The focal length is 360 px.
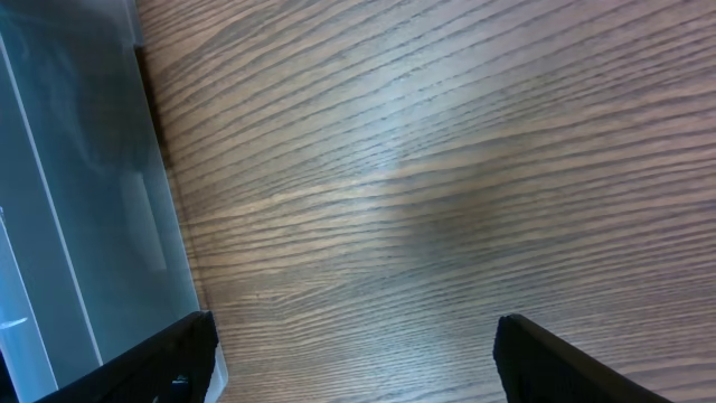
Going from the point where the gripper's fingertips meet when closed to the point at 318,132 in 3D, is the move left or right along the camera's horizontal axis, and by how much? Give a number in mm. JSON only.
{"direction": "left", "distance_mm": 24}

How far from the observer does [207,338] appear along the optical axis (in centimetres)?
9.2

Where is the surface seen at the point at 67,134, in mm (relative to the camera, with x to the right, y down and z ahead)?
(-166, -38, 208)

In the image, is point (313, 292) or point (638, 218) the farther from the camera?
point (313, 292)

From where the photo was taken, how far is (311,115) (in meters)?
0.24

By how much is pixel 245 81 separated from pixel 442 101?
0.13 metres

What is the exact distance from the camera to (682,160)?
0.662 feet

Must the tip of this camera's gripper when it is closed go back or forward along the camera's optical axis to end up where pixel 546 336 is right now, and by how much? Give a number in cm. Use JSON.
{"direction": "back", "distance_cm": 1.8}

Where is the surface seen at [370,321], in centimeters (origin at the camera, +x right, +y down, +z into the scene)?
(1.2, 8.8, 26.2)

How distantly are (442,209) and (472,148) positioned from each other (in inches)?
1.70

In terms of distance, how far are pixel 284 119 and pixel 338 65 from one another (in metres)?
0.05

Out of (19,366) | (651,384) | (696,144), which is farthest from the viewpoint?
(651,384)

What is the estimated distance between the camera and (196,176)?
27.0 centimetres

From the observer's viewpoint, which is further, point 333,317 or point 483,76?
point 333,317

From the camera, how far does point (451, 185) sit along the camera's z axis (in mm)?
232

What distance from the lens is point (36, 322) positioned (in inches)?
6.89

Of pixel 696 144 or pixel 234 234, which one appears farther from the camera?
pixel 234 234

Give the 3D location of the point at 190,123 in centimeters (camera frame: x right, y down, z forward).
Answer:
(-11.9, -5.5, 26.3)

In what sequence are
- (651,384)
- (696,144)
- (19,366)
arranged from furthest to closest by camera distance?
(651,384) → (696,144) → (19,366)

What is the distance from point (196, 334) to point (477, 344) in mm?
214

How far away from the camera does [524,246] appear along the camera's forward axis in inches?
9.02

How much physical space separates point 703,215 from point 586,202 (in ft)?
0.20

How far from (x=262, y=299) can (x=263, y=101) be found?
147 millimetres

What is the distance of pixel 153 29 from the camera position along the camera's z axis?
0.26 meters

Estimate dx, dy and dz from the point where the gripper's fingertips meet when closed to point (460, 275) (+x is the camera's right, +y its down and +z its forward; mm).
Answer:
(71, 16, 147)

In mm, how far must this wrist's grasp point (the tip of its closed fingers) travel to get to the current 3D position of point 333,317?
181

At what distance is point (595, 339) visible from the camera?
0.23 m
